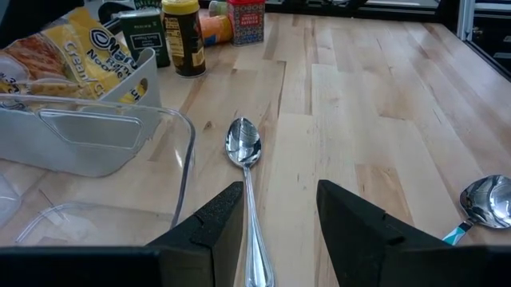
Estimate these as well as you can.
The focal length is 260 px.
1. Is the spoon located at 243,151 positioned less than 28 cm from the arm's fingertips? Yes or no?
yes
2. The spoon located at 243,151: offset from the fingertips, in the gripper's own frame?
left: 2.6 cm, then down: 4.1 cm, then forward: 15.2 cm
